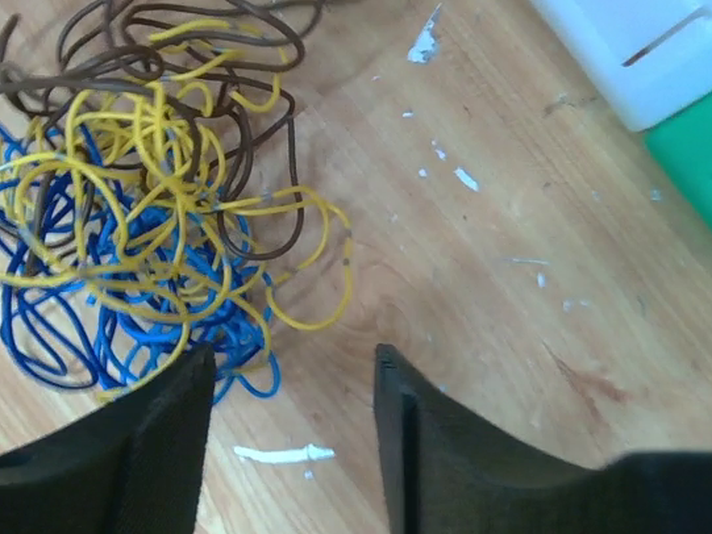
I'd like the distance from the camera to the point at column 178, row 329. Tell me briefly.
The point at column 178, row 329 has a depth from the camera of 16.9cm.
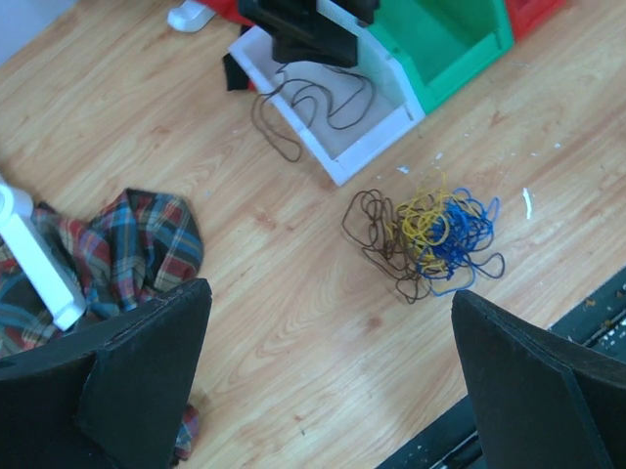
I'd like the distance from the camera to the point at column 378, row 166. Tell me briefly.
The point at column 378, row 166 has a depth from the camera of 47.8cm.
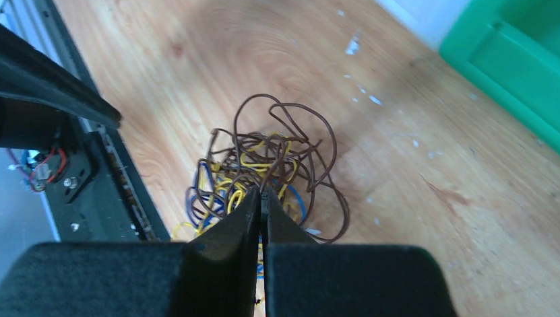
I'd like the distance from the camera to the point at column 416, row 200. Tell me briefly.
The point at column 416, row 200 has a depth from the camera of 17.8cm.
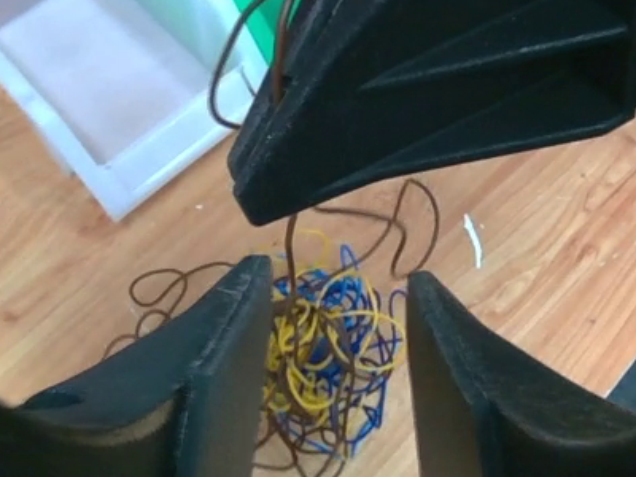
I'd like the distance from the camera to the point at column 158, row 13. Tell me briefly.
The point at column 158, row 13 has a depth from the camera of 43.5cm.
